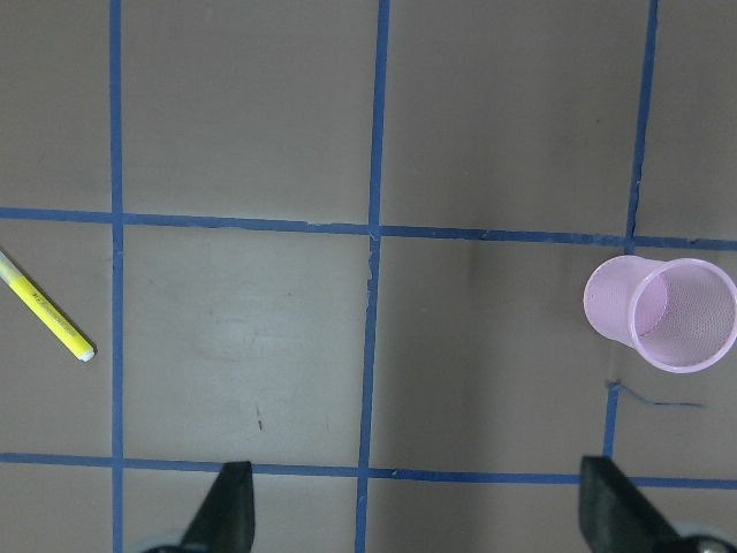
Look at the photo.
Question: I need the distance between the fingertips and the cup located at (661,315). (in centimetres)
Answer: roughly 44.1cm

